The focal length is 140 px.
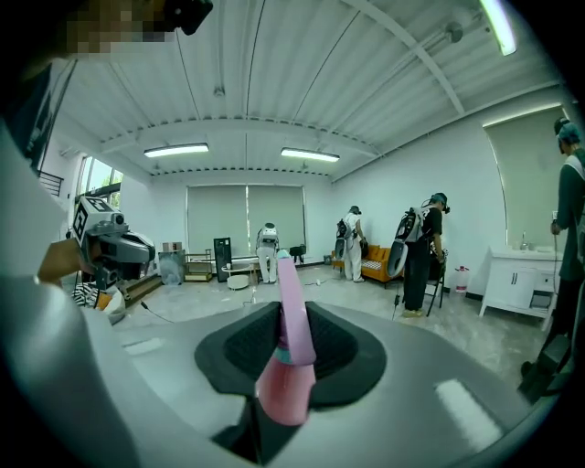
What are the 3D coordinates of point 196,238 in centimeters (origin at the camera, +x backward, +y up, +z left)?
(-356.3, -10.1, 277.1)

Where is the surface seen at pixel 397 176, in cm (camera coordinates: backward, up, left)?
(-241.6, 124.1, -226.8)

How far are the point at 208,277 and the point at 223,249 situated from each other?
3.010 ft

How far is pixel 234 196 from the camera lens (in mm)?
3875

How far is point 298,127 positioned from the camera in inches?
80.78

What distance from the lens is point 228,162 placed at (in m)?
3.122

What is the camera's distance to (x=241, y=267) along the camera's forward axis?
131.20 inches

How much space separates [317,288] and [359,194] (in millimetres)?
2725

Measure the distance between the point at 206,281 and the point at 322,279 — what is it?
9.579 ft

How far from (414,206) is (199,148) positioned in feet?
13.287

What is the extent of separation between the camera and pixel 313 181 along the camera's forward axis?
14.435 ft

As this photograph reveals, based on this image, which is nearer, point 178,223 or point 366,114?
point 366,114

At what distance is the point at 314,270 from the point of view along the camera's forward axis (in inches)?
153.92

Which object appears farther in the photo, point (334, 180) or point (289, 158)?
point (334, 180)

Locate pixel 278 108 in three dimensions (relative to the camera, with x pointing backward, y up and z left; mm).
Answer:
(-1626, 1877, 193)

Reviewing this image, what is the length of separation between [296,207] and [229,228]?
2.164 meters

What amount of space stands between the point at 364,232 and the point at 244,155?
3636mm

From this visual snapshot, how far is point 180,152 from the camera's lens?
5.867ft

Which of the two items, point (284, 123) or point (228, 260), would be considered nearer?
point (284, 123)

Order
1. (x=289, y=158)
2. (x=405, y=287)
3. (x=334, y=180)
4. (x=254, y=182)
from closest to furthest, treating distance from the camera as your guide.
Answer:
(x=405, y=287), (x=289, y=158), (x=254, y=182), (x=334, y=180)

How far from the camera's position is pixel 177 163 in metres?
2.633

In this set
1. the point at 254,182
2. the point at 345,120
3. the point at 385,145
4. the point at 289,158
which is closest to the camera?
the point at 345,120

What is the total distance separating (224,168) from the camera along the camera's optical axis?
11.309 feet
